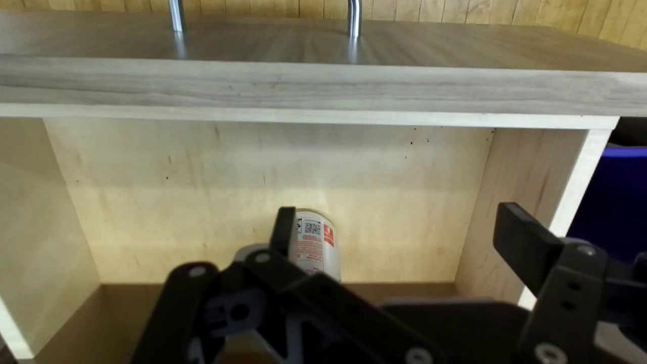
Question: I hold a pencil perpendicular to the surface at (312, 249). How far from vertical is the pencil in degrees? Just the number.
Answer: 89

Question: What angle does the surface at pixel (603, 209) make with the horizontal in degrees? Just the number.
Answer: 42

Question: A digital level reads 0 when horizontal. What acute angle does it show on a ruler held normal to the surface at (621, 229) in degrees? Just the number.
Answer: 23

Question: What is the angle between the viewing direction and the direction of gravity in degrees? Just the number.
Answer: 30

